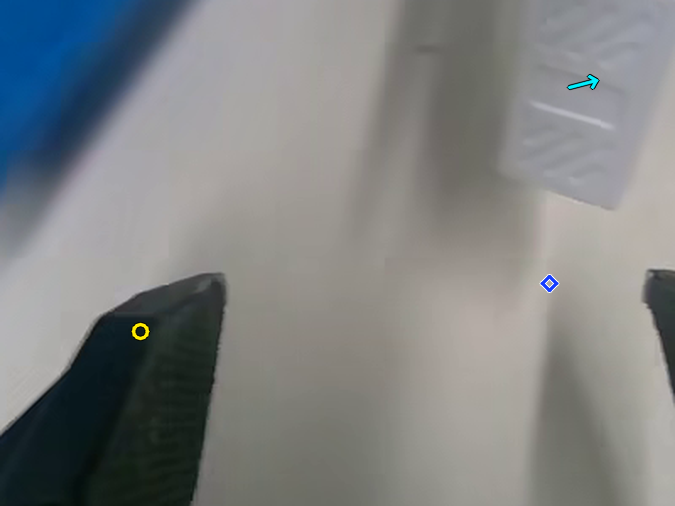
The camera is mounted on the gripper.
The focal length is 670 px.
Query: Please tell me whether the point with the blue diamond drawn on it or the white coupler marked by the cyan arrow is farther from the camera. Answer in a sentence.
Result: Farther: the point with the blue diamond drawn on it
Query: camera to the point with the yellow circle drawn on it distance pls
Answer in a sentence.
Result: It's 75 millimeters away.
